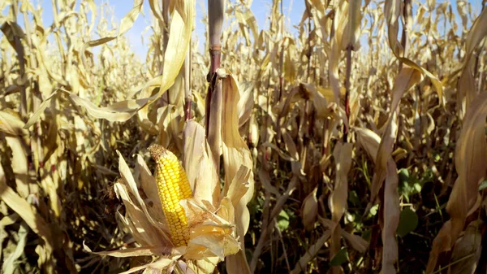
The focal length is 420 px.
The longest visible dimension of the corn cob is 169 millimetres.
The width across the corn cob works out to 52 millimetres.
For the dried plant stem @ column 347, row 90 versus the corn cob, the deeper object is the dried plant stem.
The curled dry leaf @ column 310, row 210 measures 47 millimetres across.
